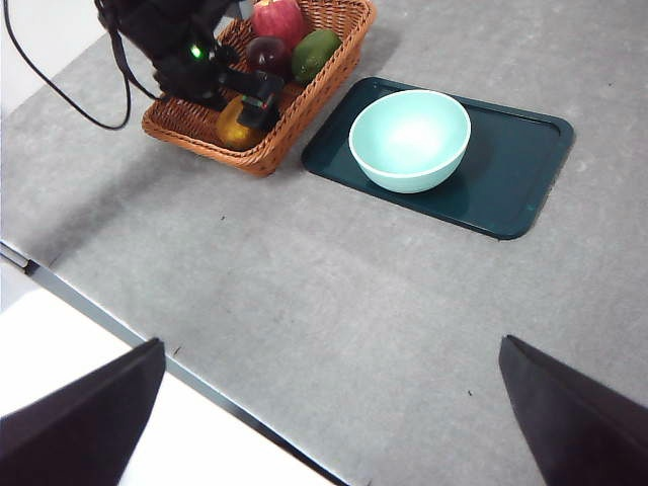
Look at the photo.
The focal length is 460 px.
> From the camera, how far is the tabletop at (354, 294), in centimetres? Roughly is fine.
Approximately 44 centimetres.
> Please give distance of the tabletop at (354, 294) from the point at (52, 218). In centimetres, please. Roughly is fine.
Approximately 41 centimetres.
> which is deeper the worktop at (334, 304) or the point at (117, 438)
The worktop at (334, 304).
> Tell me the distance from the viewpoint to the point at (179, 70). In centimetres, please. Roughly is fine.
Approximately 46 centimetres.
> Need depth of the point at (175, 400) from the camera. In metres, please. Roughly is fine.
Approximately 0.42 metres.
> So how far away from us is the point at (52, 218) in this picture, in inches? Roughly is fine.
Approximately 23 inches.
